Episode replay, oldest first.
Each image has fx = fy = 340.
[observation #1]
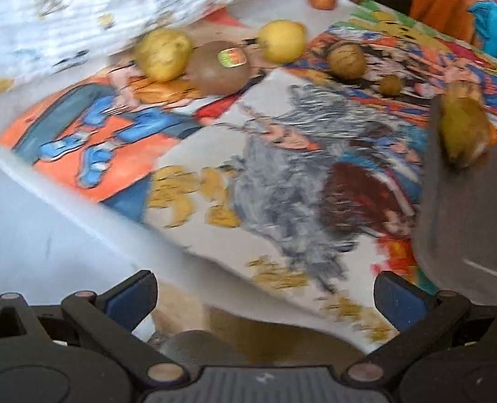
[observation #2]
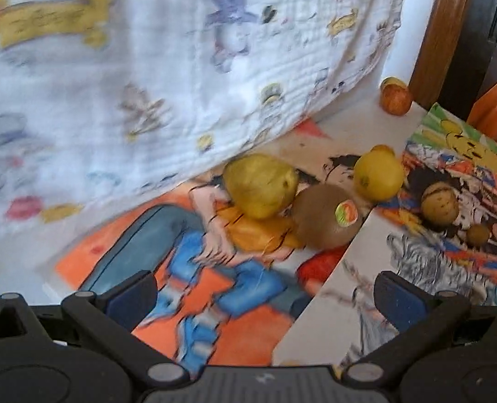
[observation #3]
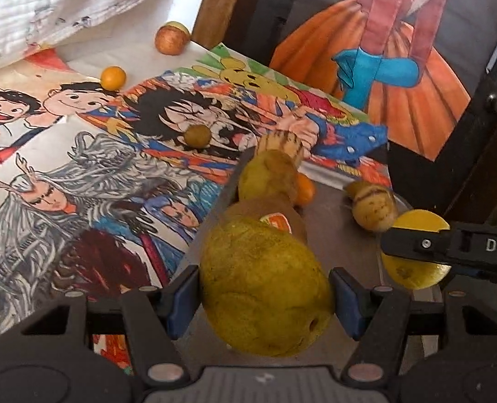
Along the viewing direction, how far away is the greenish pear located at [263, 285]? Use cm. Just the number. 11.4
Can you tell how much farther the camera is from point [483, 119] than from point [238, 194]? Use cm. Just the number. 55.9
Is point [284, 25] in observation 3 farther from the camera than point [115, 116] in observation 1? yep
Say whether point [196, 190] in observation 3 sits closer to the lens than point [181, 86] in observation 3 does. yep
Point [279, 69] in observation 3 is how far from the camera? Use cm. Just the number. 90.6
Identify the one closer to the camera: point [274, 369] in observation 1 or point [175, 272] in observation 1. point [274, 369] in observation 1
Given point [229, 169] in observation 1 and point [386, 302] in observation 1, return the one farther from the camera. point [229, 169] in observation 1
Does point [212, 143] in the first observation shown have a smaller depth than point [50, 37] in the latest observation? yep
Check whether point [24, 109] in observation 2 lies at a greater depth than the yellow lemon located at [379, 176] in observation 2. nope
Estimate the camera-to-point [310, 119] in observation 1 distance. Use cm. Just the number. 28.6
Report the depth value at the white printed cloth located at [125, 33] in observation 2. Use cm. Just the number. 14.7
